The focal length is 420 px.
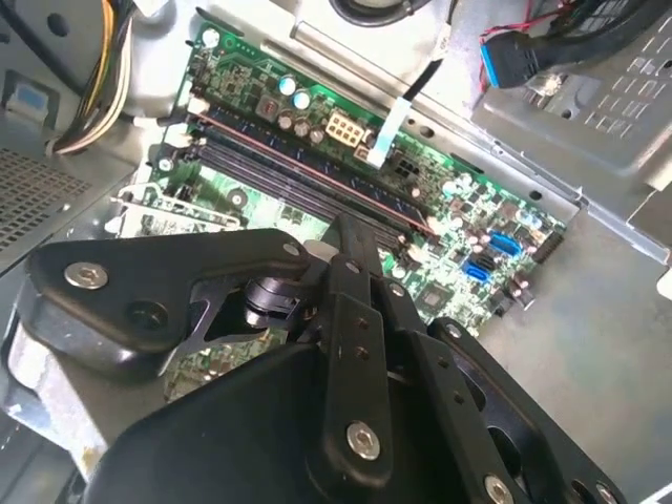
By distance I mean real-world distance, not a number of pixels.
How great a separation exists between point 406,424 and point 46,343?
2.51 inches

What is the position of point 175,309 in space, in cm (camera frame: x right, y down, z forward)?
(-2.8, 1.0, 7.4)

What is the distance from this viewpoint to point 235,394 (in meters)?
0.069

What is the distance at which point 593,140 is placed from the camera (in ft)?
0.459

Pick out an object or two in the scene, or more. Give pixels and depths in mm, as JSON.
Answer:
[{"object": "thin reddish-edged strip", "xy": [314, 168], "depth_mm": 213}]

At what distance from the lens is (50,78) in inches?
8.59

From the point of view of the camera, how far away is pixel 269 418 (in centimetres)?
6.7

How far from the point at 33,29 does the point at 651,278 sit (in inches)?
13.22

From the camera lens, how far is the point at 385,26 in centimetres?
21.7

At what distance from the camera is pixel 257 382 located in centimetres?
7.3

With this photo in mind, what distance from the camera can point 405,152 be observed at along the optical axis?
0.774 feet

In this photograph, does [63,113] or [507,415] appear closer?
[507,415]

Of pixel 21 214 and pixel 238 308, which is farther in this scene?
pixel 21 214

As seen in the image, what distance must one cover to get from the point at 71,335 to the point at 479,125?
0.708 ft

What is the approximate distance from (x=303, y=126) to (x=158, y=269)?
0.497 ft

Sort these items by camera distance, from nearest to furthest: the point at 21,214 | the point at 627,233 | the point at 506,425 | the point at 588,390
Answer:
1. the point at 506,425
2. the point at 627,233
3. the point at 21,214
4. the point at 588,390

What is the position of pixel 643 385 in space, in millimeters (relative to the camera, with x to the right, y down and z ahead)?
(142, 62, 190)

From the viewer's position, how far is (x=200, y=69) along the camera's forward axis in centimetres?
20.8
